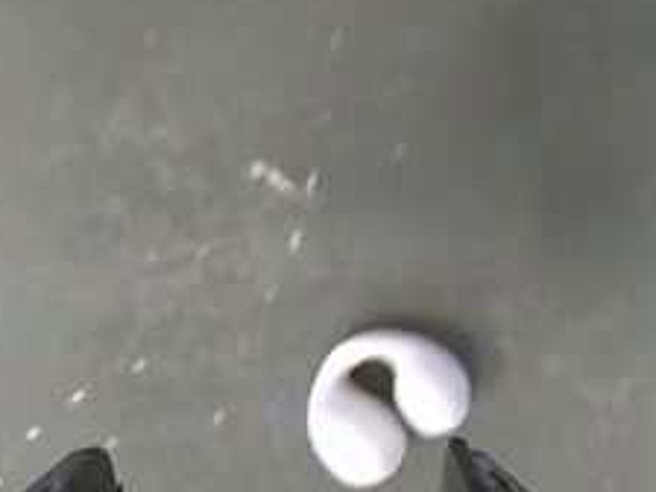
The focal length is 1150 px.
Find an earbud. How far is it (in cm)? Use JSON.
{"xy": [355, 437], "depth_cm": 19.1}
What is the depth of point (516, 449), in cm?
19.5
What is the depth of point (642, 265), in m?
0.174
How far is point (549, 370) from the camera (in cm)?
18.6
